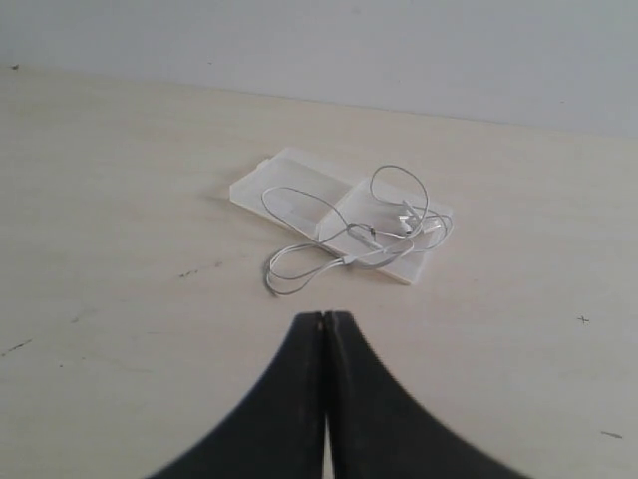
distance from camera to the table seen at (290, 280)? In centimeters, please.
roughly 38.2 cm
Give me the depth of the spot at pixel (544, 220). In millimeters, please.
roughly 519 mm
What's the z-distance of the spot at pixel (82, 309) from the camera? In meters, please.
roughly 0.328 m
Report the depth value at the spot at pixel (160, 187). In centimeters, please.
roughly 45.5 cm
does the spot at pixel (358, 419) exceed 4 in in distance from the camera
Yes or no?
no
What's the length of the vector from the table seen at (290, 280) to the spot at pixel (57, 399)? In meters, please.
roughly 0.171 m
